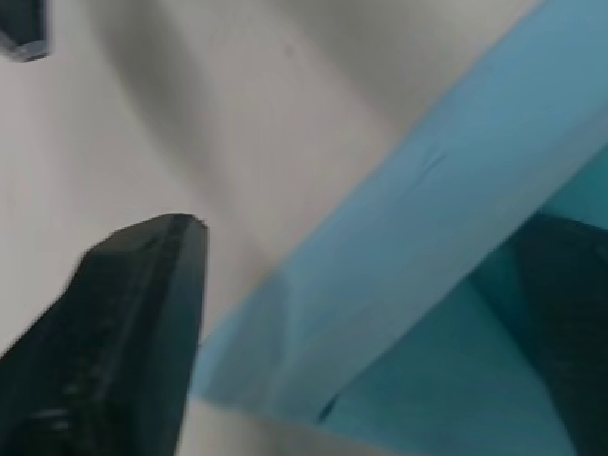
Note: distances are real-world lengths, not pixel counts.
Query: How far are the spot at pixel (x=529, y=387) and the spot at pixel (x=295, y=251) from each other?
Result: 2.4 in
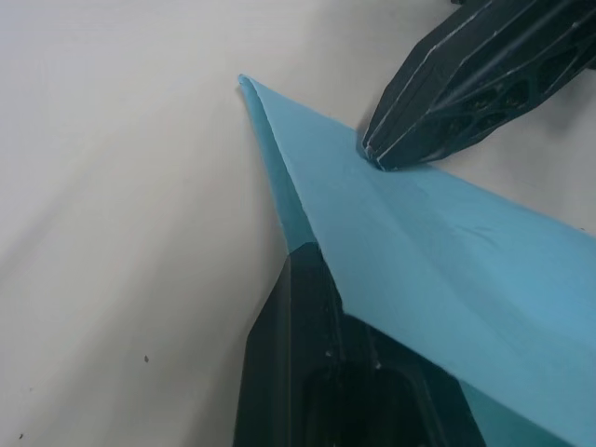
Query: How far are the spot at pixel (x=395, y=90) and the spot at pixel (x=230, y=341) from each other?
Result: 3.0 in
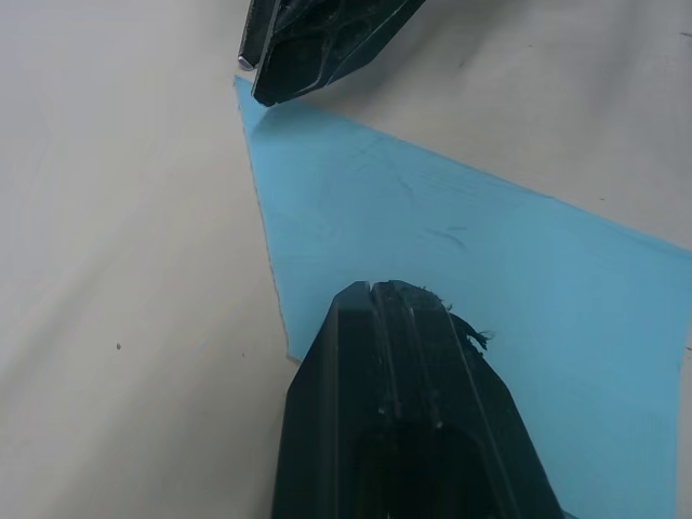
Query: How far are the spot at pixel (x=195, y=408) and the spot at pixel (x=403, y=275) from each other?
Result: 2.1 in
